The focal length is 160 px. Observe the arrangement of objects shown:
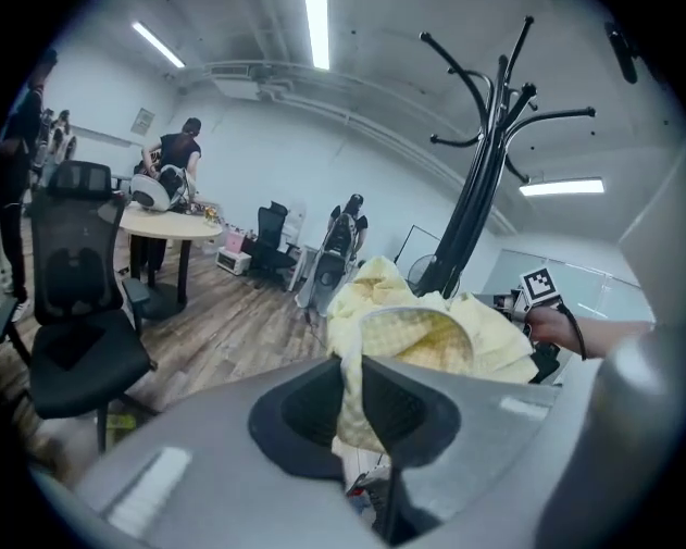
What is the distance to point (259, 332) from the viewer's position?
135.3 cm

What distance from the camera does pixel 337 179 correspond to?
2538mm

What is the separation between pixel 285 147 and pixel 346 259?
7.543ft

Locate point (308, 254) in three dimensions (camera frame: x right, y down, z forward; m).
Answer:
(-0.600, -0.338, 2.792)

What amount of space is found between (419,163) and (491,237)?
7.480 ft

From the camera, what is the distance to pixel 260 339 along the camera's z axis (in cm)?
127.3

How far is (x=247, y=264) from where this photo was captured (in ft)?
7.19

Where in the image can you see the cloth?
[415,344]

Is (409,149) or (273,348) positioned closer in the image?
(273,348)

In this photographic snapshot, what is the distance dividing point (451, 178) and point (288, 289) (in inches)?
121.40

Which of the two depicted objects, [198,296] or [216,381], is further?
[198,296]

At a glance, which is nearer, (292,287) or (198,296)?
(198,296)

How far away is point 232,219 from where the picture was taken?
8.418 feet

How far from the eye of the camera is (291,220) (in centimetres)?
250.0

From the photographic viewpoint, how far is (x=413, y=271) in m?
2.58

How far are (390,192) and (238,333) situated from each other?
2.93 metres

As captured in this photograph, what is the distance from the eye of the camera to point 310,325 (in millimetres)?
1796

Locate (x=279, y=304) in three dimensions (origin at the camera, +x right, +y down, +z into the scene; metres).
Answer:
(-0.768, 0.370, 1.917)
